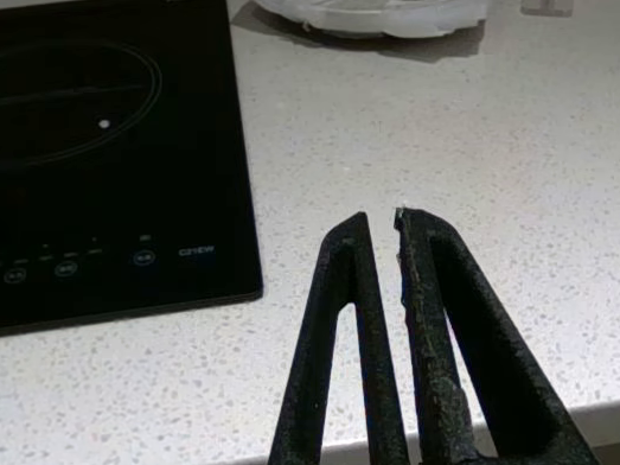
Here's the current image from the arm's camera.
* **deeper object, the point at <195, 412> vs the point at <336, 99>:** The point at <336, 99>.
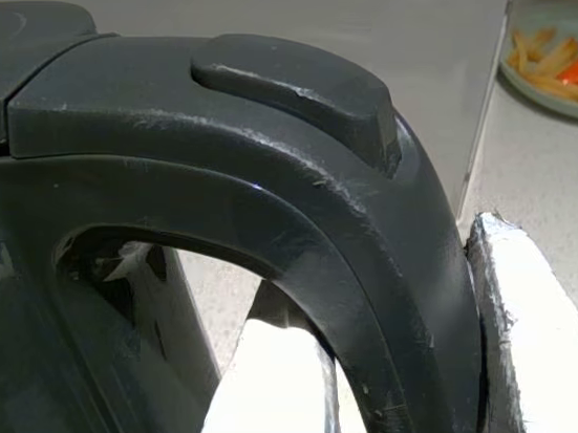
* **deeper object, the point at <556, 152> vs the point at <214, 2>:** The point at <556, 152>.
